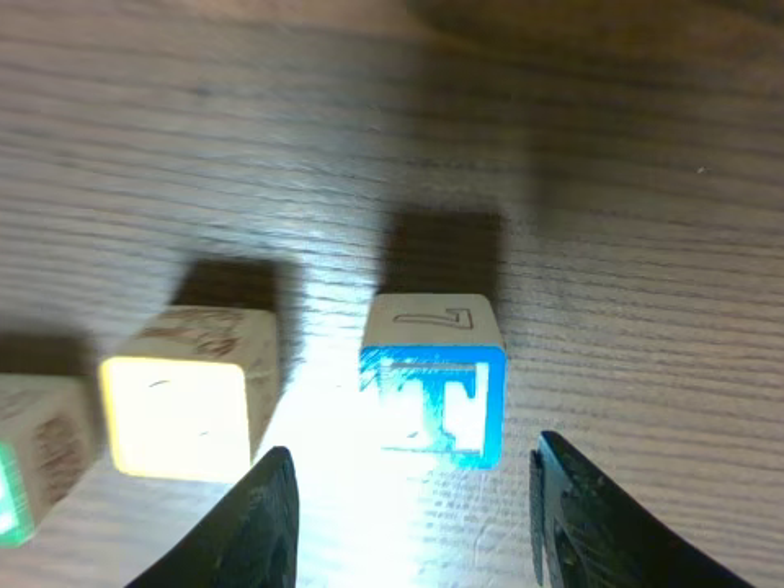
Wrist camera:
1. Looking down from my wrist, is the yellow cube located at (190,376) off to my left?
Yes.
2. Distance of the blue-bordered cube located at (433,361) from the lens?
10.6 cm or so.
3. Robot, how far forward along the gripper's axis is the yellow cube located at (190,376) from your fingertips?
About 2.2 cm, forward only.
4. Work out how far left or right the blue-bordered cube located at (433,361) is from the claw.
It's 0.6 cm to the right.
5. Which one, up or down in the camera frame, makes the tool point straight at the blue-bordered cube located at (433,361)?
Up.
